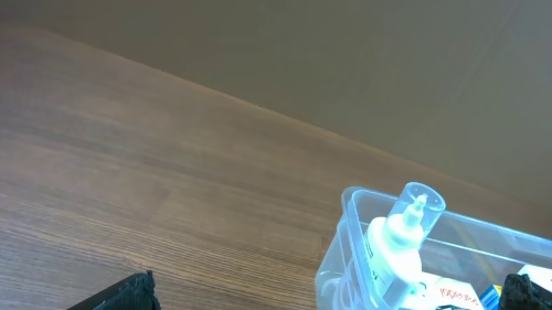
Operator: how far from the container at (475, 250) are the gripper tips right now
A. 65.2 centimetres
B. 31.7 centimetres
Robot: B.
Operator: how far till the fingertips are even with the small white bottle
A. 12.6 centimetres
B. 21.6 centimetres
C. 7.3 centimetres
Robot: A.
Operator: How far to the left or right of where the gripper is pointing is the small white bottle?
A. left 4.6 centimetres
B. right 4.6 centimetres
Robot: B.
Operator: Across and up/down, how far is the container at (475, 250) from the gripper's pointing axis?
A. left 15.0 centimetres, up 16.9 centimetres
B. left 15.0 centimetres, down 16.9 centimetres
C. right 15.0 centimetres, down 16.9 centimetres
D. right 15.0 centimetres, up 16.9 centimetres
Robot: C.
